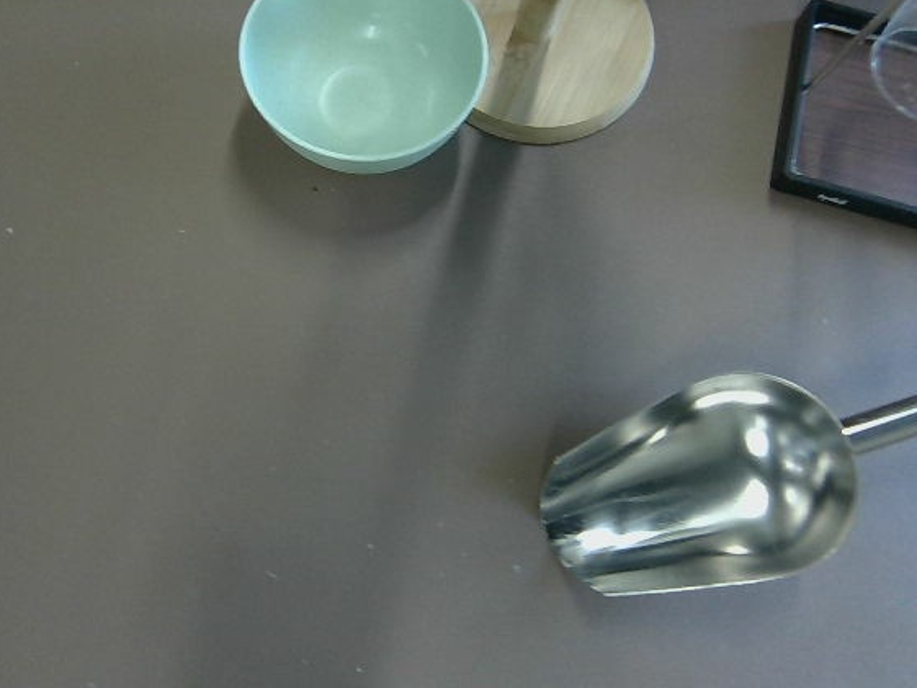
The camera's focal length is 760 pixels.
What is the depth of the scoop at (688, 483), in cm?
35.8
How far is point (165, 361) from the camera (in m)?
0.412
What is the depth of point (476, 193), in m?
0.446
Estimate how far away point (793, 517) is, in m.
0.366
